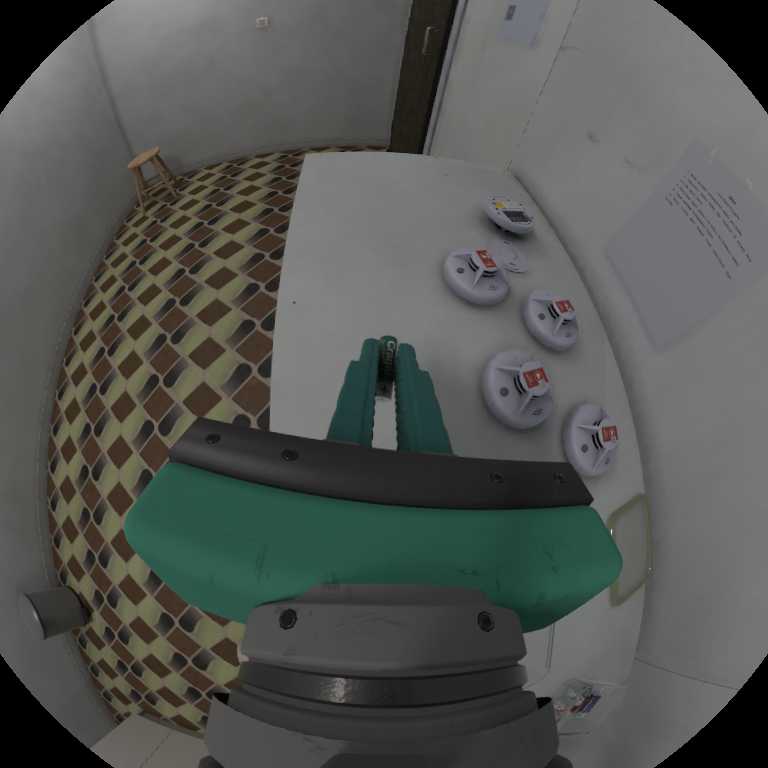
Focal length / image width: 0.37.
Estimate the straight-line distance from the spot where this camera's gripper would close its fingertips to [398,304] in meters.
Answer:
0.17

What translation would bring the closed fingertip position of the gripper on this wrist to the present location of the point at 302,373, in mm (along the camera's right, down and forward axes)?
(-93, 9, 98)

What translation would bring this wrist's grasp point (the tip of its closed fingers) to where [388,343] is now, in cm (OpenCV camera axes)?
(0.1, -0.9, 0.0)

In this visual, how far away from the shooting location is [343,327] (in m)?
0.33

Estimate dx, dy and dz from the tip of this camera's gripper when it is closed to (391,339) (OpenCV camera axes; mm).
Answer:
(3, -13, 2)

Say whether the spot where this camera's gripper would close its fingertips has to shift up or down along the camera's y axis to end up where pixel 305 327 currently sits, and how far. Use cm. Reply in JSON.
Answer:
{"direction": "up", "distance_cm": 4.7}

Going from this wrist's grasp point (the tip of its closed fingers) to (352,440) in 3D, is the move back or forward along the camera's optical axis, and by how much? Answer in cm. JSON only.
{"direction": "back", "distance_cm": 11.1}

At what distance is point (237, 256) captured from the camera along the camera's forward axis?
1277 mm

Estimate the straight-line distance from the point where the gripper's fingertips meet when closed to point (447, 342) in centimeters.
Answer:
15.5

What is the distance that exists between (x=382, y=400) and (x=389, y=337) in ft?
0.16

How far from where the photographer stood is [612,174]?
0.29 meters

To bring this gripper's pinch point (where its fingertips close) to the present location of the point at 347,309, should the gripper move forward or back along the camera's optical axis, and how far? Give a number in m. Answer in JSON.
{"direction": "forward", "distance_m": 0.133}

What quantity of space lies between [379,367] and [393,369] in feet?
0.03

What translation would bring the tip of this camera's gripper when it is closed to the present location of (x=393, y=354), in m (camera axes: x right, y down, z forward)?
(0.005, -0.001, -0.001)

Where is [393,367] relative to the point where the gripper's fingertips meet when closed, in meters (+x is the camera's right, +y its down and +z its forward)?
(0.005, 0.009, -0.003)

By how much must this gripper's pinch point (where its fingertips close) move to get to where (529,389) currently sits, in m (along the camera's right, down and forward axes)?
(0.154, 0.026, 0.069)

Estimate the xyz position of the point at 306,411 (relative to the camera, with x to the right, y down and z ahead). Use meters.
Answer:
(-0.082, 0.029, 0.292)

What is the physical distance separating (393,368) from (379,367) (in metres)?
0.01

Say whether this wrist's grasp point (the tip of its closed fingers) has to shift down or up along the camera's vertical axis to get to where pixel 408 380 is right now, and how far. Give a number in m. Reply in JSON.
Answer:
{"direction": "down", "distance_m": 0.019}

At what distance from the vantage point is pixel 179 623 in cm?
65.2
